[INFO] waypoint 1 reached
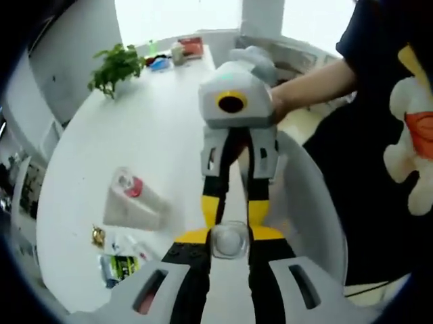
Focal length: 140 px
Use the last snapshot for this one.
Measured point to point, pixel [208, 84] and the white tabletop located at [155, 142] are 0.404 meters apart.
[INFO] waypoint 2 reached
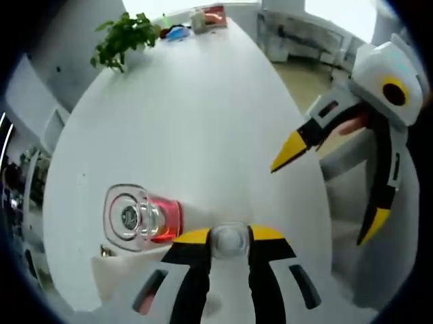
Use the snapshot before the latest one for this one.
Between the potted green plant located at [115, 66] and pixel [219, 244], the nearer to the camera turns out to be pixel [219, 244].
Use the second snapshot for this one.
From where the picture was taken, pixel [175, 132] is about 0.293 meters away.
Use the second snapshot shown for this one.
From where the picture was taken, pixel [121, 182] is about 0.259 meters away.
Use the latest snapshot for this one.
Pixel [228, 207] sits 0.220 meters from the camera.
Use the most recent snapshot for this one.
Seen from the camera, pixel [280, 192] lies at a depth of 0.218 meters.
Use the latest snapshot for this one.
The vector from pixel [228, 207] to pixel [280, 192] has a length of 0.088 meters.
